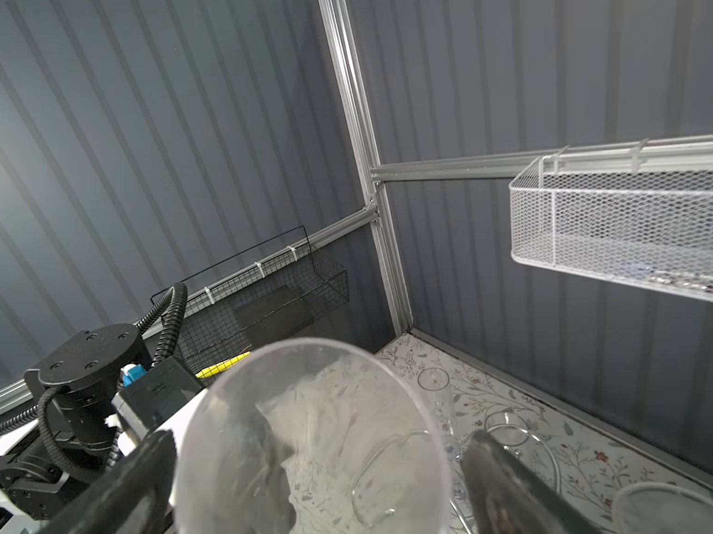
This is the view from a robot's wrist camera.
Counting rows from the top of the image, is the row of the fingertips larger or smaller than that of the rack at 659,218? The row number is larger for the fingertips.
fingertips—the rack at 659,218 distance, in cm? The distance separating the rack at 659,218 from the fingertips is 44.4 cm.
